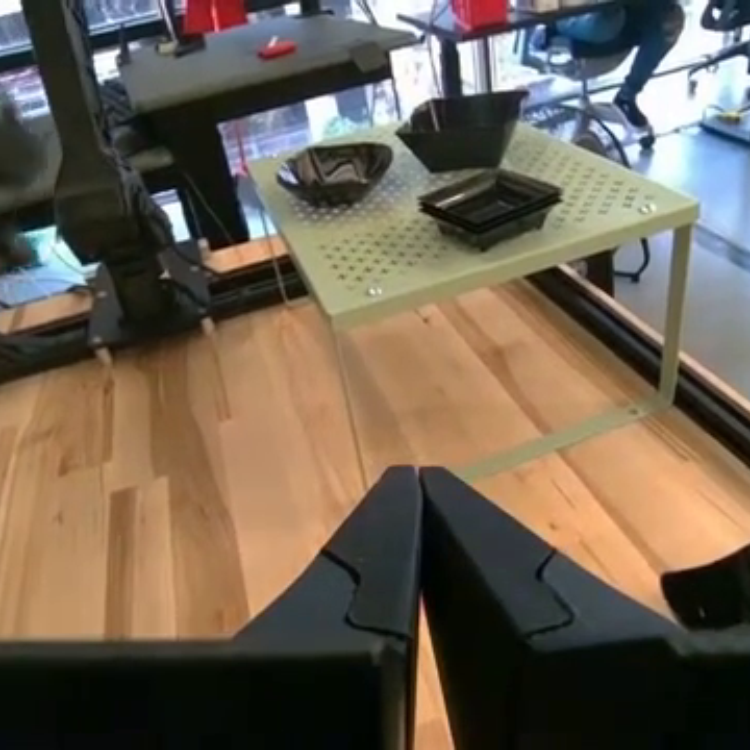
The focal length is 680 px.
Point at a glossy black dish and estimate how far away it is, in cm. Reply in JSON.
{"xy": [332, 176], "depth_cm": 48.1}
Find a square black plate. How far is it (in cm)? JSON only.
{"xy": [498, 196], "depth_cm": 40.5}
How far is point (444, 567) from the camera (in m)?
0.083
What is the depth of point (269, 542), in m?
0.438
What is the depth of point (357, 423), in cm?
52.1
